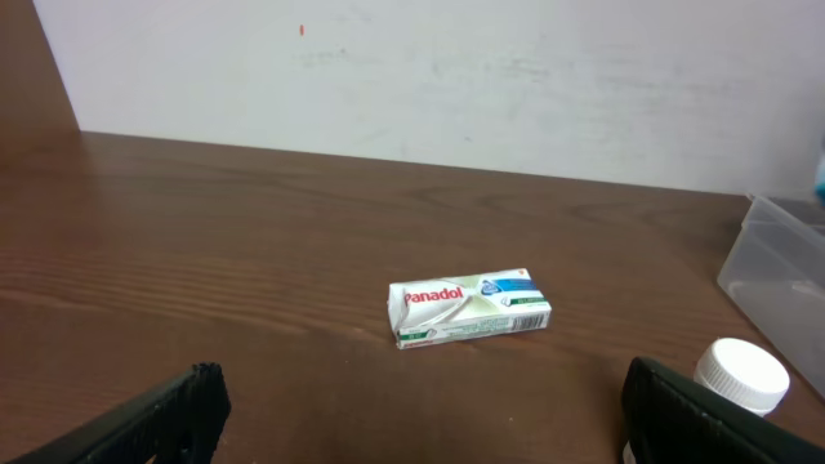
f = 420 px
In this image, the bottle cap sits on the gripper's right.
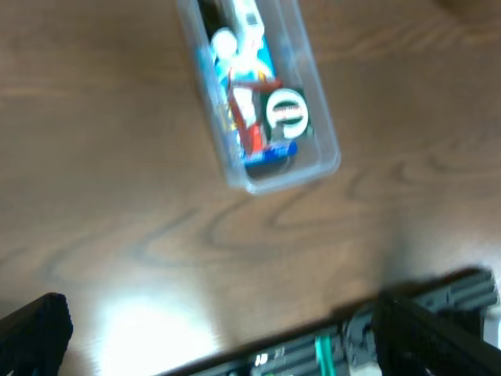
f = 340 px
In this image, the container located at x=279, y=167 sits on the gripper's right.
